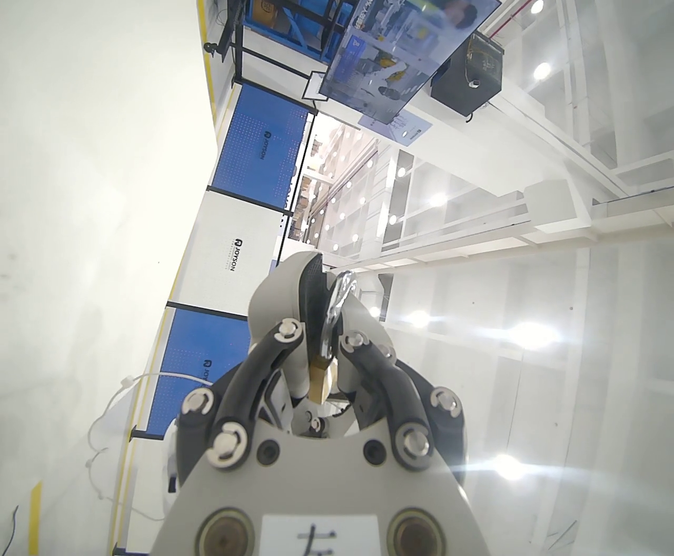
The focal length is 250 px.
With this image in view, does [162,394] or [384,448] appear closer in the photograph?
[384,448]

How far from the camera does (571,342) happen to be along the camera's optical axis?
4.093 meters

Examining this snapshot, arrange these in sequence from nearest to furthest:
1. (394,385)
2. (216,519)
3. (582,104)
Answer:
(216,519), (394,385), (582,104)

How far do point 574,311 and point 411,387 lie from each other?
595.2 cm

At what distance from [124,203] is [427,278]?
19.210 feet

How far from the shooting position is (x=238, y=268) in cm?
306.4

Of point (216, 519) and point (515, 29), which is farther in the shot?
point (515, 29)

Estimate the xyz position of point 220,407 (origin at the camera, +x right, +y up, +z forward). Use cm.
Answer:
(-3.0, -3.7, 7.0)

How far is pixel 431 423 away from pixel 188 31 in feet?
1.474

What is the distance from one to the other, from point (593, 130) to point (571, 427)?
16.031 ft

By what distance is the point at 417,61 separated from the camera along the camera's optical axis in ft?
6.248

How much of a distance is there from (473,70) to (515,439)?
5772 mm

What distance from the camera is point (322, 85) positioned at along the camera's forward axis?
2.313 meters

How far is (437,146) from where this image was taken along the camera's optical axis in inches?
137.04

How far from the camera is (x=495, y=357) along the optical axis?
4.566m

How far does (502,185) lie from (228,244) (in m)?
4.312

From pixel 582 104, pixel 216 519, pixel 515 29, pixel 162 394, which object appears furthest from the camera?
pixel 515 29

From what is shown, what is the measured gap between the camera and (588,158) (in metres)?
3.535

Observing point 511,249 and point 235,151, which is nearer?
point 235,151

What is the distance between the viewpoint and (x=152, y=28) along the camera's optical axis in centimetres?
21.6

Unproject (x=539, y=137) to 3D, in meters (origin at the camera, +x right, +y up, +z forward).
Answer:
(3.065, 2.026, 3.414)

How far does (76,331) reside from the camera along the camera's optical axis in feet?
0.852

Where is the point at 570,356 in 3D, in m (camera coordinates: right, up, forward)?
(4.192, -1.359, 4.070)
